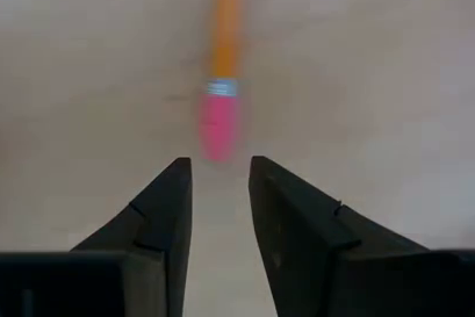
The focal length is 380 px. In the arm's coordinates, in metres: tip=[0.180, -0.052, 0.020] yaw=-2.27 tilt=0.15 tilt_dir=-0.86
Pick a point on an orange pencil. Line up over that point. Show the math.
Orange pencil: at (220, 103)
Spot straight below the gripper: (208, 147)
Error right in the picture ≈ 0.004 m
Error up in the picture ≈ 0.016 m
Picture right, in the arm's axes = (cos(yaw), sin(yaw)) = (cos(-2.27), sin(-2.27)) = (-0.644, -0.765)
Picture up, in the arm's axes = (-sin(yaw), cos(yaw)) = (0.765, -0.644)
Move = error right × picture right + error up × picture up = 0.004 × (-0.644, -0.765) + 0.016 × (0.765, -0.644) = (0.010, -0.013) m
Target = tip + move = (0.180, -0.052) + (0.010, -0.013) = (0.190, -0.065) m
Distance to move = √(0.010² + (-0.013)²) = 0.016 m
Lined up to begin with (within 0.02 m)? 0.016 < 0.02, so yes
